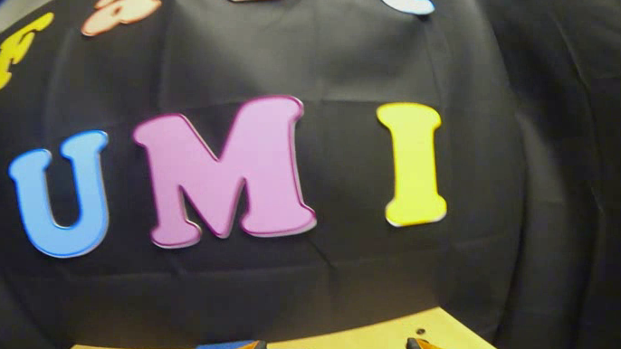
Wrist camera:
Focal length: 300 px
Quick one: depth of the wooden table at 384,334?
About 571 millimeters
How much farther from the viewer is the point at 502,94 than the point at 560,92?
About 140 millimeters
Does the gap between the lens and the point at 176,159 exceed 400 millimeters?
Yes
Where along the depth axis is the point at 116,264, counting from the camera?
About 546 millimeters
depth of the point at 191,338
About 578 millimeters
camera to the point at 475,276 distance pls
About 682 millimeters
